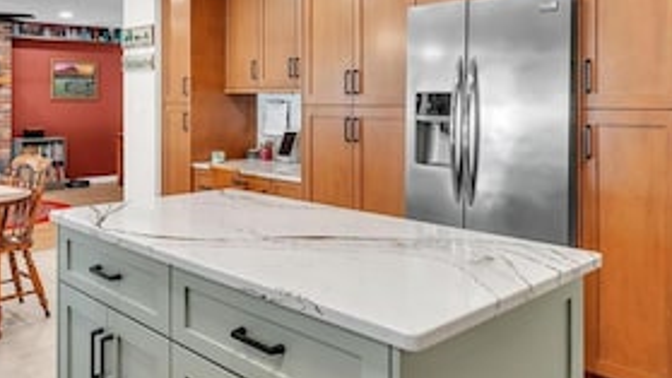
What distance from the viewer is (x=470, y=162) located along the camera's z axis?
10.4 ft

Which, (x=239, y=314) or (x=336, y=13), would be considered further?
(x=336, y=13)

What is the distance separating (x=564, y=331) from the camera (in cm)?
162

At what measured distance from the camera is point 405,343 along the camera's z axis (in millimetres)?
1149

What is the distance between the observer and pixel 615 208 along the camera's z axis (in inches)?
112

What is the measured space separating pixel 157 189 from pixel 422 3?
3.31 meters

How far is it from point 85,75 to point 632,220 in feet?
30.5

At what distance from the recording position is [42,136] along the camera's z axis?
9970mm

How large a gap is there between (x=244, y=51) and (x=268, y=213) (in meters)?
3.31

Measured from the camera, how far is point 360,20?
384cm

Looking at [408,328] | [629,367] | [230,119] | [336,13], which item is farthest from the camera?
[230,119]

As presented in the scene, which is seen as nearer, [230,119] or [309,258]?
[309,258]

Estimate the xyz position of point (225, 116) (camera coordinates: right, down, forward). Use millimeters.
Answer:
(-929, -629, 5658)

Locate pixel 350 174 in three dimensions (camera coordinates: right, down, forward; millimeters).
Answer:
(91, -102, 4024)

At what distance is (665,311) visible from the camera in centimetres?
276

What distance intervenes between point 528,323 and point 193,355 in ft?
2.60

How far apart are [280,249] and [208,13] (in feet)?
13.5

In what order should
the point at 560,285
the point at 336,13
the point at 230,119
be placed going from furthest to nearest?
the point at 230,119, the point at 336,13, the point at 560,285

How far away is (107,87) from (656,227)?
9.41 m

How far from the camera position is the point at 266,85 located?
5.16 metres

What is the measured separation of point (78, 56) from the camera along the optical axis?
10.3 m

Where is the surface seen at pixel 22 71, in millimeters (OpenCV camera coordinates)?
(-4544, -1752, 9778)

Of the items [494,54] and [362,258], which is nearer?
[362,258]
